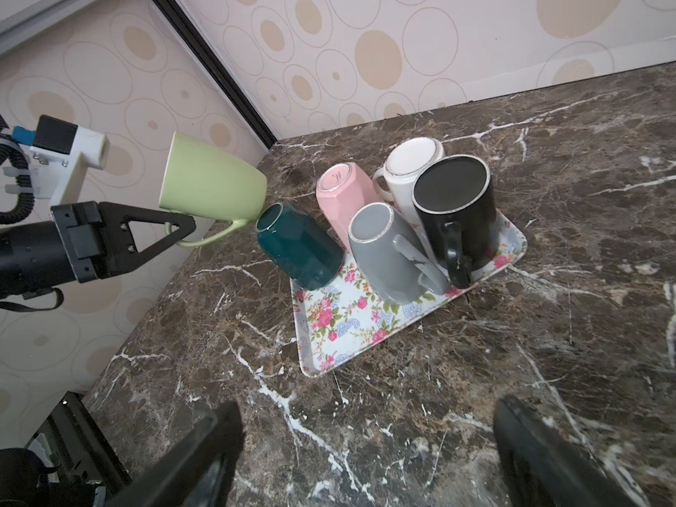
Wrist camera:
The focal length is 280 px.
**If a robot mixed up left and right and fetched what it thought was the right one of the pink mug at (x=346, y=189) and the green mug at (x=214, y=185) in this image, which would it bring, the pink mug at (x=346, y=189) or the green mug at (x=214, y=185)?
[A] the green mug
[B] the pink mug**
[A]

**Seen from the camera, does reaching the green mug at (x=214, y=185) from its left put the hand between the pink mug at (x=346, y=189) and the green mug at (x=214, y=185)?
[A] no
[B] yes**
[A]

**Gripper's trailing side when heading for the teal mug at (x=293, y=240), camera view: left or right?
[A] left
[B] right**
[B]

